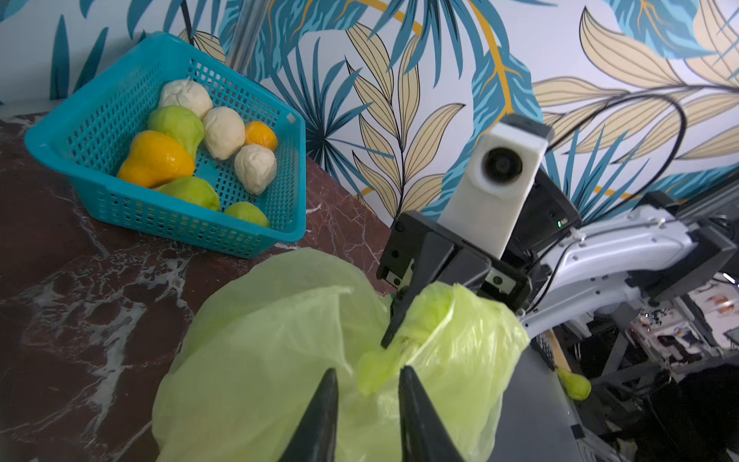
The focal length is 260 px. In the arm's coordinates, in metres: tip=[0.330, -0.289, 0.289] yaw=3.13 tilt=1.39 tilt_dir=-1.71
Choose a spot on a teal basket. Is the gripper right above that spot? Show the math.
Teal basket: pixel (81, 138)
Going straight down, the gripper lands: below the picture
Gap right in the picture ≈ -0.245 m
Gap up in the picture ≈ 0.226 m
Picture right, in the arm's axes = (cos(yaw), sin(yaw)) = (cos(3.13), sin(3.13)) = (-1.000, 0.012)
Picture up, in the arm's axes = (-sin(yaw), cos(yaw)) = (-0.012, -1.000)
Move = gap right × picture right + gap up × picture up = -0.245 × (-1.000, 0.012) + 0.226 × (-0.012, -1.000) = (0.242, -0.229) m
Target = tip + move = (0.330, -0.289) + (0.242, -0.229) = (0.572, -0.518) m
Length of the move = √(0.242² + (-0.229)²) = 0.333 m
Lined up (within 0.02 m)? 0.333 ≥ 0.02, so no
